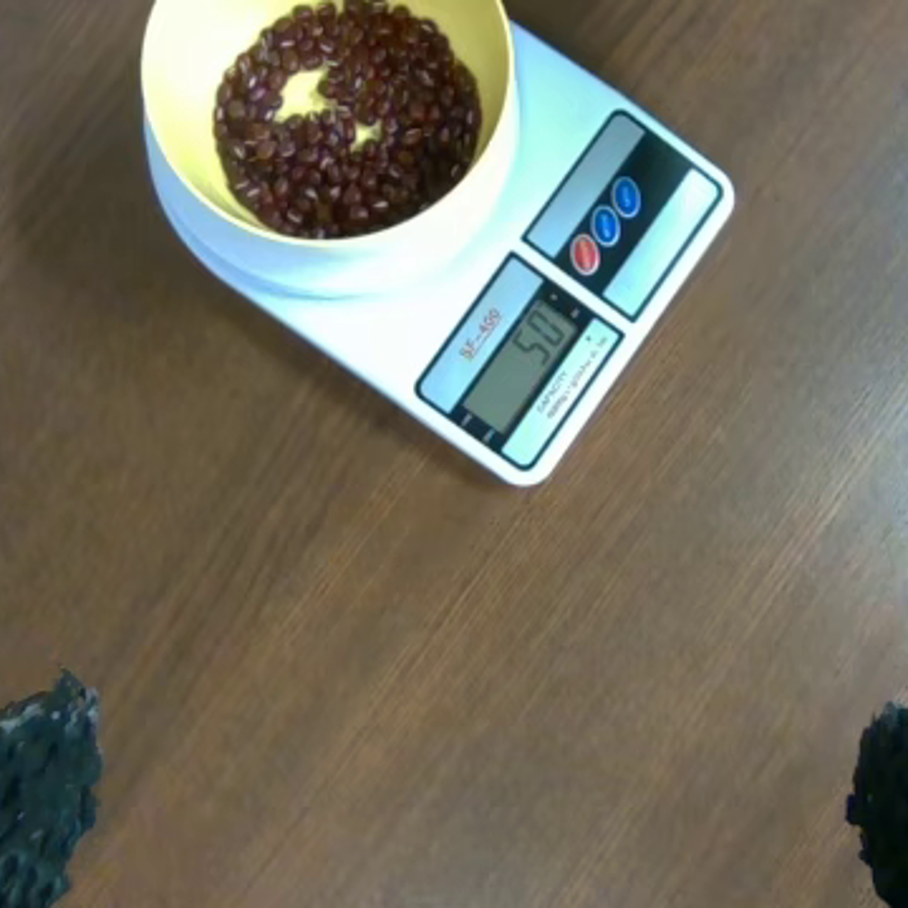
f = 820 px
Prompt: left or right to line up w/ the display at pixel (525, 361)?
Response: The answer is right.

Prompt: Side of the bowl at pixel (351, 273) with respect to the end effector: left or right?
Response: Looks like left.

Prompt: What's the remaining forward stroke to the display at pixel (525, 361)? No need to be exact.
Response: 23 cm or so.

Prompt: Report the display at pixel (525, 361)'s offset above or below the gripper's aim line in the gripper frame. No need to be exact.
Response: Shift 4 cm down.

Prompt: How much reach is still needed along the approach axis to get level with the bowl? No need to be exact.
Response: 22 cm more.

